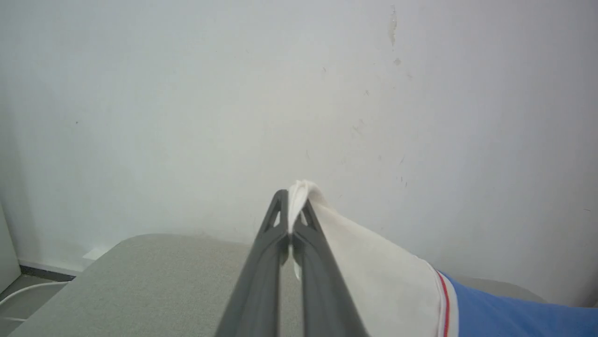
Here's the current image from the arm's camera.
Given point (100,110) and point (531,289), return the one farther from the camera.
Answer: point (531,289)
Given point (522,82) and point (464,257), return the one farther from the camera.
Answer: point (464,257)
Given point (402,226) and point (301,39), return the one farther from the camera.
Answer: point (402,226)
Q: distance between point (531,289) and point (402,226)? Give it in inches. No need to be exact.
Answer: 22
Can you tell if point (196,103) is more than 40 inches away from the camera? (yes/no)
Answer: No
